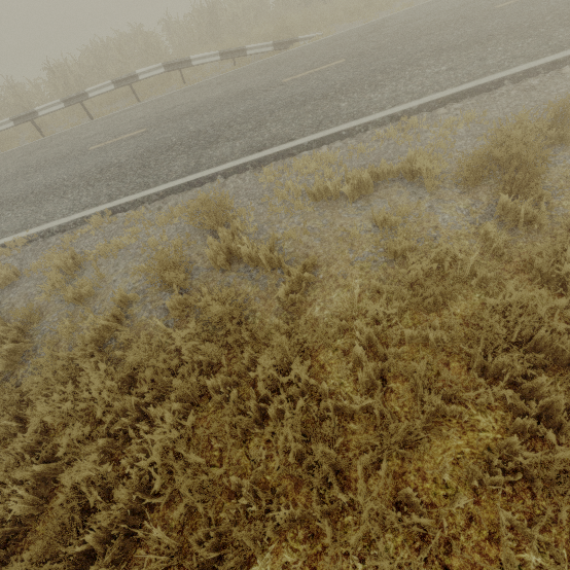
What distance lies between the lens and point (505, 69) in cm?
629

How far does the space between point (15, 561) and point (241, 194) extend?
17.8 feet

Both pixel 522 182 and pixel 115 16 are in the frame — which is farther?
pixel 115 16

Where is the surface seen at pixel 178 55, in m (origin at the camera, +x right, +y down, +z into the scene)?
(-5.34, -11.57, 16.56)

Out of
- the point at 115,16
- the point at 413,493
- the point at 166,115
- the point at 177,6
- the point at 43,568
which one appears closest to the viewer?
the point at 413,493

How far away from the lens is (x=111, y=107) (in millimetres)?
12901

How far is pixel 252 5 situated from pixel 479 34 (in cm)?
1411

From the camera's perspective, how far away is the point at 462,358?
3270mm

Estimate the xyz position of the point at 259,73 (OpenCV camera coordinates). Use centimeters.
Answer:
(-78, -660, 1022)

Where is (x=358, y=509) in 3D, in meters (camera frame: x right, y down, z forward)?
(0.58, 1.76, 2.58)

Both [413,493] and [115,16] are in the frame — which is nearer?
[413,493]

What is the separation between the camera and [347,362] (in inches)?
141

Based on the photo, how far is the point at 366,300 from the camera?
3660 millimetres

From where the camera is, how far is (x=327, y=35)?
12.0 m

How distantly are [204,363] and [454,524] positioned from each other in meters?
2.75

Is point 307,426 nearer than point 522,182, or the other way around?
point 307,426

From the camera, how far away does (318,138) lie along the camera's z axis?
6.54 metres

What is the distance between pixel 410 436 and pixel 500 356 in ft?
3.41

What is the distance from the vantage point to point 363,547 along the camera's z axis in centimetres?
254

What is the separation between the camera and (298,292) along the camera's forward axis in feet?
14.1

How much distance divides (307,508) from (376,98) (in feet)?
24.1

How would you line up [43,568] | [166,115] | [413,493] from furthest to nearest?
1. [166,115]
2. [43,568]
3. [413,493]

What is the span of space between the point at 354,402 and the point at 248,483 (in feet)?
3.80
